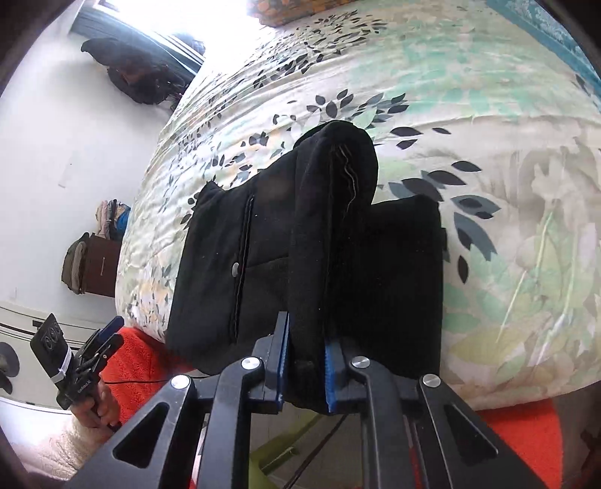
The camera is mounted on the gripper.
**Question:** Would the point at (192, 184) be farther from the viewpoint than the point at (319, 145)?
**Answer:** Yes.

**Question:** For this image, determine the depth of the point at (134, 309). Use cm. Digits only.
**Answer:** 47.7

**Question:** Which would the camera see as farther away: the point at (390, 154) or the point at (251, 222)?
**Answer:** point at (390, 154)

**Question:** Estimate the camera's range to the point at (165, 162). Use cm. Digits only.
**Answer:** 65.4

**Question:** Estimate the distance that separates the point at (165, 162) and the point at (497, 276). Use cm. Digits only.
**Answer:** 89.7

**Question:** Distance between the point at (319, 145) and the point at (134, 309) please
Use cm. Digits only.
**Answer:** 61.0

